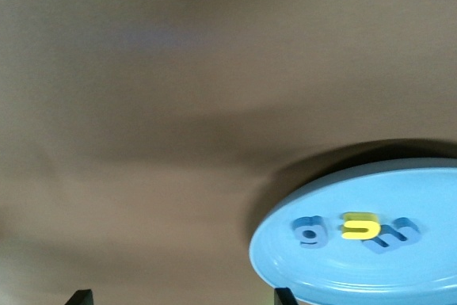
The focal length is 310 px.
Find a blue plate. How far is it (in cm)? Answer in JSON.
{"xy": [399, 268], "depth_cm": 25.9}
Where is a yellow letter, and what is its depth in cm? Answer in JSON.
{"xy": [360, 225], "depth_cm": 21.5}
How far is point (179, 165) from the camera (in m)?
0.22
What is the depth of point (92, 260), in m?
0.36
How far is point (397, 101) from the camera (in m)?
0.15
